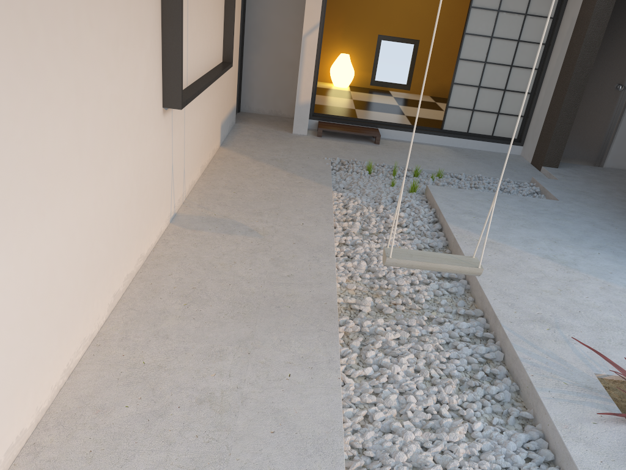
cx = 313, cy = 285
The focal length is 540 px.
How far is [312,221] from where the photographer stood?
382 cm

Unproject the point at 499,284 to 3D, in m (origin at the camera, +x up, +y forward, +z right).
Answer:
(0.01, 3.16, 1.09)

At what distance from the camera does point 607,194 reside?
5.13 m

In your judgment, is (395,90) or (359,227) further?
(395,90)

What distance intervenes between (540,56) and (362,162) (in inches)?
100

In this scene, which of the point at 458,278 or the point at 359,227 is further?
the point at 359,227

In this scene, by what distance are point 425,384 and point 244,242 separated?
152cm

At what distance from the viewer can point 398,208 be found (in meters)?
2.44

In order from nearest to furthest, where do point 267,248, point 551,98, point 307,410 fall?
point 307,410 < point 267,248 < point 551,98

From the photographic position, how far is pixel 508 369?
8.54 ft

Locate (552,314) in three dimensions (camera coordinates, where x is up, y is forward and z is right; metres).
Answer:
(-0.15, 2.91, 1.30)

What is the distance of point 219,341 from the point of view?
8.00ft

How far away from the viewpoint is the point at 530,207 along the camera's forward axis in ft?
14.8

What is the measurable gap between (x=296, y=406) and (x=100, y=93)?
144 centimetres

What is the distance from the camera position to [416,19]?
8.27m

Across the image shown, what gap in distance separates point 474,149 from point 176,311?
4.92 m

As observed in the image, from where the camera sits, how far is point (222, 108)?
5113 mm

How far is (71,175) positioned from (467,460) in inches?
70.7

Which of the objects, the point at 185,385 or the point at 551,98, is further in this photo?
the point at 551,98

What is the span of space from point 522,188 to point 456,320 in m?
2.74

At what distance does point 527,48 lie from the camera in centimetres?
598

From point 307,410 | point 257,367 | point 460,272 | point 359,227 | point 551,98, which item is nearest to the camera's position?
point 307,410

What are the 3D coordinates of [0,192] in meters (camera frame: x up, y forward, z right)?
(0.26, 1.48, -0.86)
